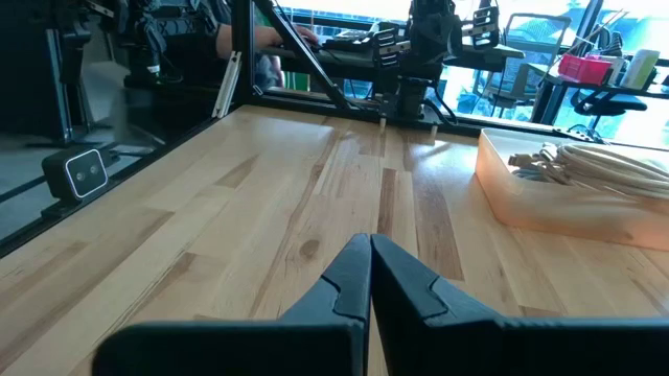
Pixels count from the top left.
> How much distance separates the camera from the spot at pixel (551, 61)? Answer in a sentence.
Along the camera's viewing axis, the spot at pixel (551, 61) is 272 cm out.
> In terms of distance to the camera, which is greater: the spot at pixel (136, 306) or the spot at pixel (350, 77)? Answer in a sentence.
Between the spot at pixel (136, 306) and the spot at pixel (350, 77), the more distant from the lens is the spot at pixel (350, 77).
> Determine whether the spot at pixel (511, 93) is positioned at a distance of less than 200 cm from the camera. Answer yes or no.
No
